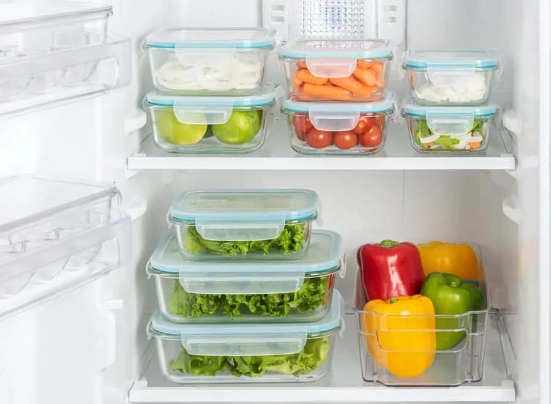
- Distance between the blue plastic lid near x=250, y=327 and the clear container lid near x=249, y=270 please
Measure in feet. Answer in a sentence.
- The real-world distance between the blue plastic lid near x=250, y=327 and the clear container lid near x=249, y=270 is approximately 0.2 feet.
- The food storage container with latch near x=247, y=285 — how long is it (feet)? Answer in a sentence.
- The maximum extent of the food storage container with latch near x=247, y=285 is roughly 0.7 feet.
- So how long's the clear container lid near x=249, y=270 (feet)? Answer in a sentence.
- Measured end to end, the clear container lid near x=249, y=270 is approximately 0.8 feet.
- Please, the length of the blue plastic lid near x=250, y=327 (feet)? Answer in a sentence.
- Lengthwise, the blue plastic lid near x=250, y=327 comes in at around 0.8 feet.
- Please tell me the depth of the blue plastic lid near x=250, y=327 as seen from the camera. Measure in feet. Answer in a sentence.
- The distance between the lens and the blue plastic lid near x=250, y=327 is 5.1 feet.
